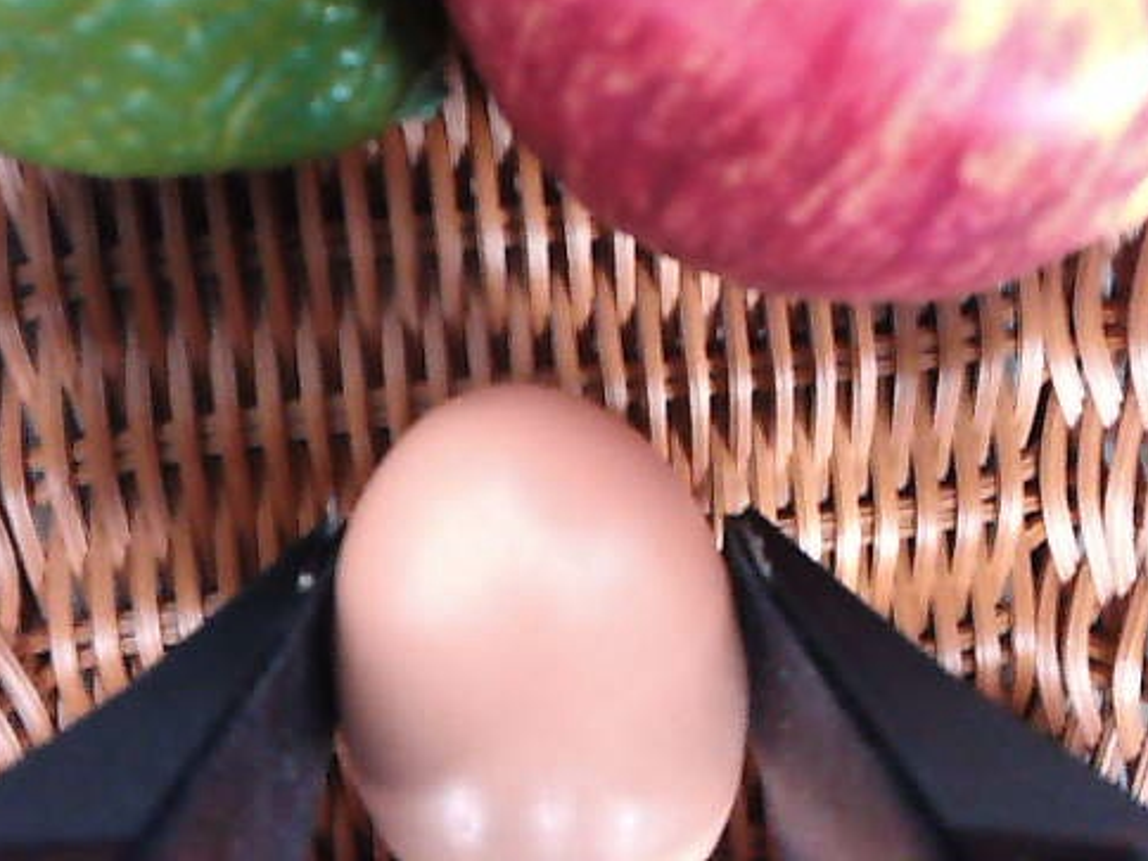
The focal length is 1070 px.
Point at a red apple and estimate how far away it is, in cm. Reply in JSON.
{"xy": [864, 8], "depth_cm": 5.7}
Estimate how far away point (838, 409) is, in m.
0.137
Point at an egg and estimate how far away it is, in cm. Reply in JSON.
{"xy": [544, 665], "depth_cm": 9.6}
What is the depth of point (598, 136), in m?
0.070
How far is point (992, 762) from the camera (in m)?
0.077
